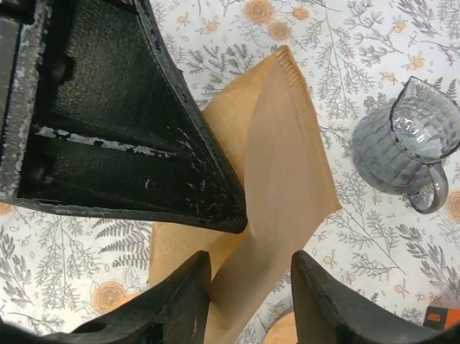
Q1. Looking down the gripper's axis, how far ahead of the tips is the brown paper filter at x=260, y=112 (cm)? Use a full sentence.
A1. Only counting the approach direction, the brown paper filter at x=260, y=112 is forward of the fingertip plane by 2.5cm.

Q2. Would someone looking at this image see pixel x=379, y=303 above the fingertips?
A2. No.

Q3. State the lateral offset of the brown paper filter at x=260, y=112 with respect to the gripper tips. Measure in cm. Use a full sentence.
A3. Laterally, the brown paper filter at x=260, y=112 lies away from the gripper tips by 0.4cm right.

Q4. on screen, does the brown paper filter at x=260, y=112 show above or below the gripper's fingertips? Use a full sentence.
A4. The brown paper filter at x=260, y=112 appears above the gripper's fingertips in the photo.

